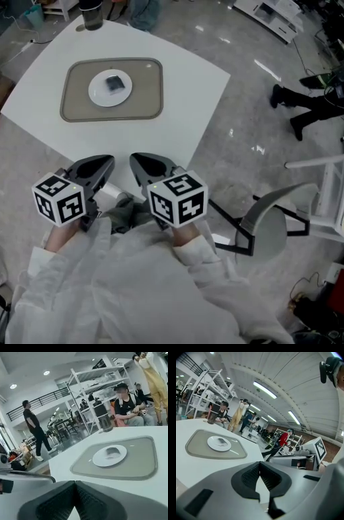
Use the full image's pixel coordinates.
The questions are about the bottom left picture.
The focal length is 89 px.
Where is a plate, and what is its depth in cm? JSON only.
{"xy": [102, 458], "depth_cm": 38.5}
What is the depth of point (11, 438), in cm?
567.5
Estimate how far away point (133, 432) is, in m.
0.479
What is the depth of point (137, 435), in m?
0.431
